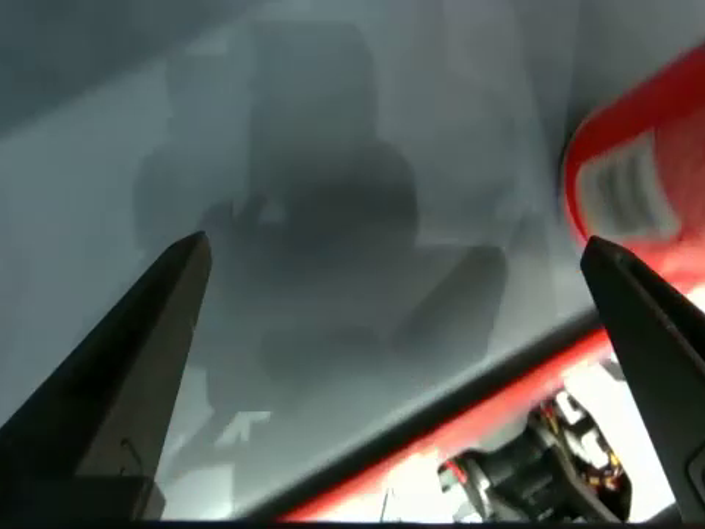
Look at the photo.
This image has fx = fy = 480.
The 3D distance between the point at x=322, y=237 and the point at x=630, y=119 comes to 0.094 m.
The 3D distance between the point at x=691, y=415 and the point at x=320, y=268 comes to 0.103 m.
The 3D distance between the point at x=359, y=425 and the point at x=77, y=282 comes to 0.099 m.
